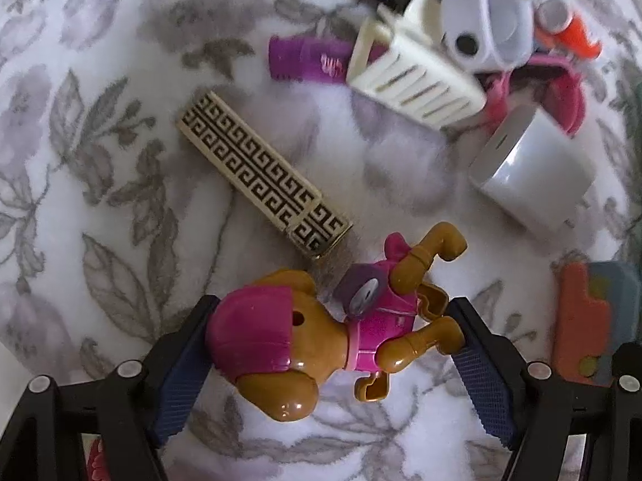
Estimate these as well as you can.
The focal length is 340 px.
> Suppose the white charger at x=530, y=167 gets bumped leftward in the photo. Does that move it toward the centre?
yes
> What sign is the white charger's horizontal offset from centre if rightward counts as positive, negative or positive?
positive
